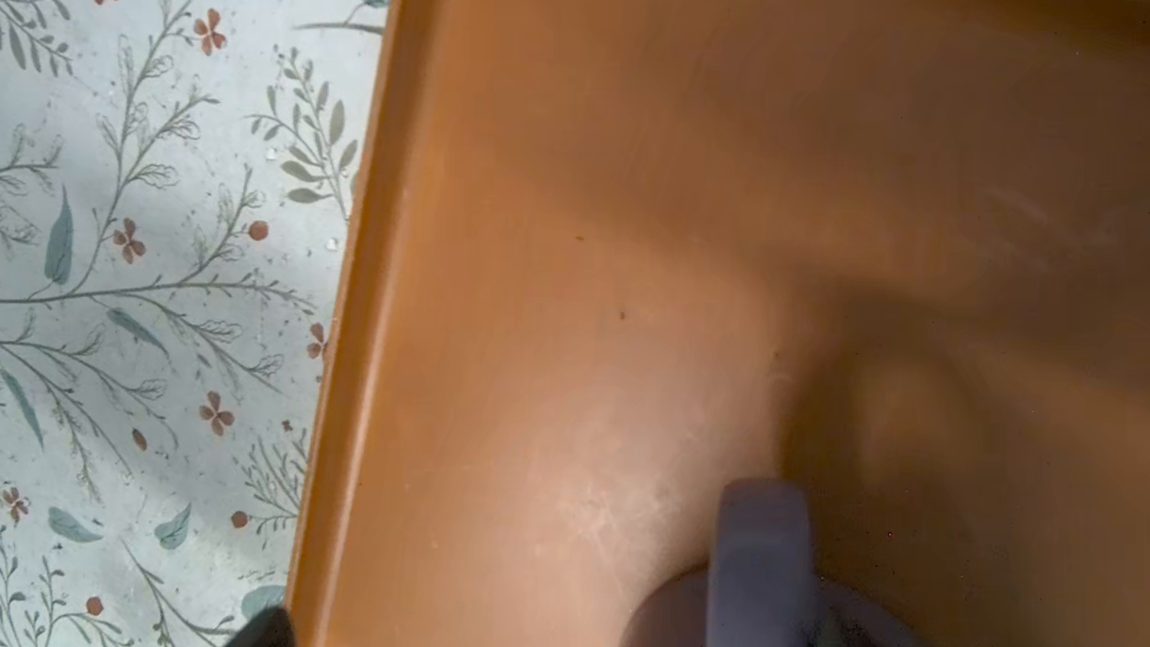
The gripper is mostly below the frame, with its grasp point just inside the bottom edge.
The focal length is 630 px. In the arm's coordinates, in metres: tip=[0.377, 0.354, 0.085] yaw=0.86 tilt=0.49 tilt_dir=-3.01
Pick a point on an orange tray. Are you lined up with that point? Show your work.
Orange tray: pixel (1014, 245)
Going straight down, the gripper lands at: (647, 457)
Offset right in the picture ≈ 0.073 m
Offset up in the picture ≈ 0.052 m
Picture right, in the arm's axes = (cos(yaw), sin(yaw)) = (cos(0.86), sin(0.86)) = (0.652, 0.758)
Picture up, in the arm's axes = (-sin(yaw), cos(yaw)) = (-0.758, 0.652)
Move = offset right × picture right + offset up × picture up = 0.073 × (0.652, 0.758) + 0.052 × (-0.758, 0.652) = (0.008, 0.089) m
Goal = tip + move = (0.377, 0.354) + (0.008, 0.089) = (0.385, 0.443) m
Distance to move = √(0.008² + 0.089²) = 0.089 m
Lined up (within 0.02 m)? 0.089 ≥ 0.02, so no
